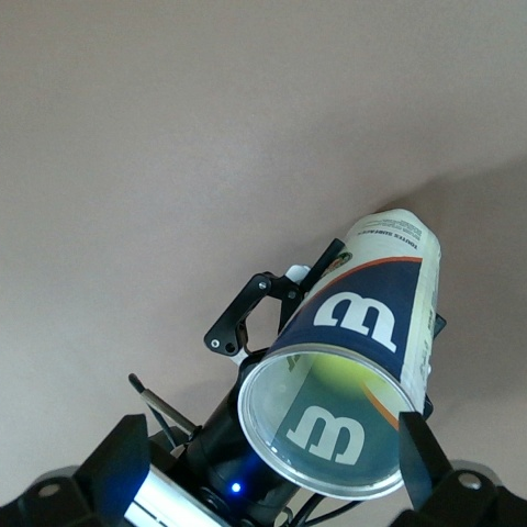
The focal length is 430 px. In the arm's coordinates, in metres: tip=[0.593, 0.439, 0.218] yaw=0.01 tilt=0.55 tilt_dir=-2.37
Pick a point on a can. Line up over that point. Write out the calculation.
Can: at (323, 401)
Where the gripper would land: (395, 222)
Error right in the picture ≈ 0.002 m
Error up in the picture ≈ -0.039 m
Picture right, in the arm's axes = (cos(yaw), sin(yaw)) = (cos(0.01), sin(0.01)) = (1.000, 0.010)
Picture up, in the arm's axes = (-sin(yaw), cos(yaw)) = (-0.010, 1.000)
Move = error right * picture right + error up * picture up = 0.002 * (1.000, 0.010) + (-0.039) * (-0.010, 1.000) = (0.002, -0.039) m
Target = tip + move = (0.593, 0.439) + (0.002, -0.039) = (0.595, 0.400) m
Length of the move = sqrt(0.002^2 + (-0.039)^2) = 0.039 m
Already lined up (within 0.02 m)? 0.039 >= 0.02, so no
